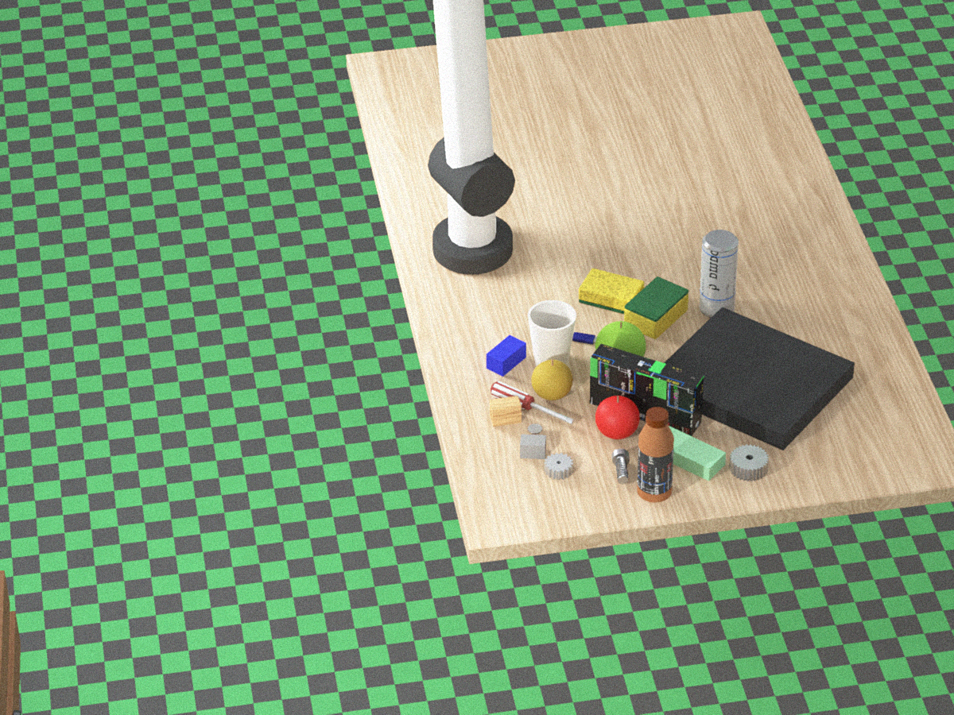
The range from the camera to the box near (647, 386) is 13.1 ft.
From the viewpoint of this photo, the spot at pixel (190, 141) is 20.1 ft away.
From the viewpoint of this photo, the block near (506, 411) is 13.2 ft away.
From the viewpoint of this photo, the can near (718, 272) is 13.6 ft away.
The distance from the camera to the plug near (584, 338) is 13.7 ft.
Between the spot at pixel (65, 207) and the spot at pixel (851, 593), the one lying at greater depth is the spot at pixel (65, 207).
